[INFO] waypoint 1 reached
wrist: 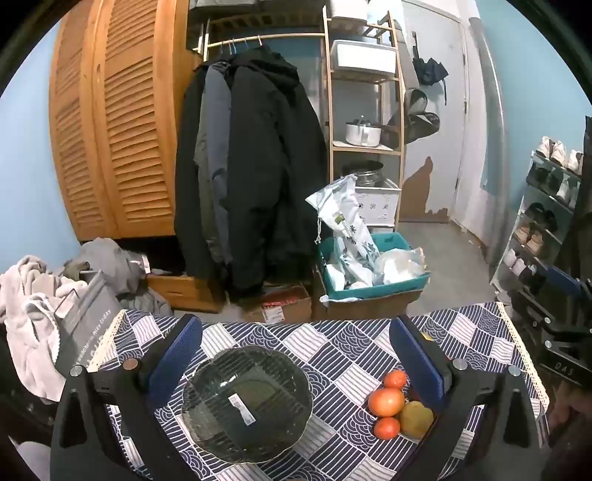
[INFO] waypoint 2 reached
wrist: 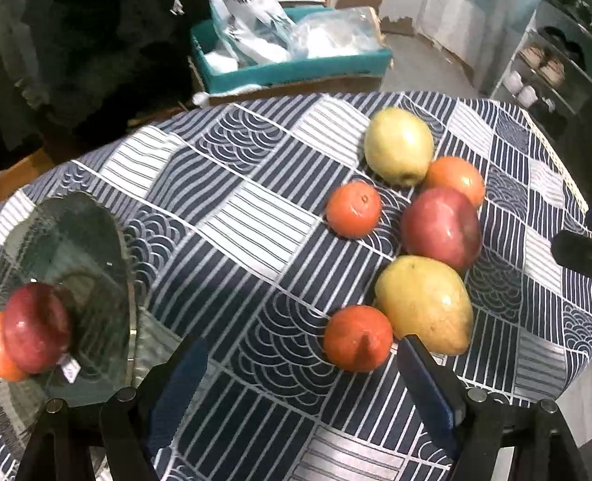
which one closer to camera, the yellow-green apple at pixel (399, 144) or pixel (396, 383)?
Pixel (396, 383)
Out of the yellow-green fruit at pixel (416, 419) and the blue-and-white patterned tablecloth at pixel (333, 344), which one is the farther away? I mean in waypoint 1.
The blue-and-white patterned tablecloth
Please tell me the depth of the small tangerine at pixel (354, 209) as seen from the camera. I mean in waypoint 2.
~20.6 cm
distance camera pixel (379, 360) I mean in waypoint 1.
~42.1 cm
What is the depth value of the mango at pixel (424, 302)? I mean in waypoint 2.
~15.8 cm
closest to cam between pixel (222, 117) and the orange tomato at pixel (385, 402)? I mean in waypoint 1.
The orange tomato at pixel (385, 402)
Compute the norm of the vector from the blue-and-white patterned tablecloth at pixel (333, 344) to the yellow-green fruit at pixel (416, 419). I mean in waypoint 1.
~24.2 cm
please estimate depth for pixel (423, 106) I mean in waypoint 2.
~31.1 cm
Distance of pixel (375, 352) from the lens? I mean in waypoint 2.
~15.5 cm
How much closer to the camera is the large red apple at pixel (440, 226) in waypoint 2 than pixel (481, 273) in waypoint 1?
96.8 cm
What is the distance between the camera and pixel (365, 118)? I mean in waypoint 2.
~29.2 cm
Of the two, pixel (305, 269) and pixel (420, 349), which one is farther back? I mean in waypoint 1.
Pixel (305, 269)
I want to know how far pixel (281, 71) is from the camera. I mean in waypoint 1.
~55.6 cm
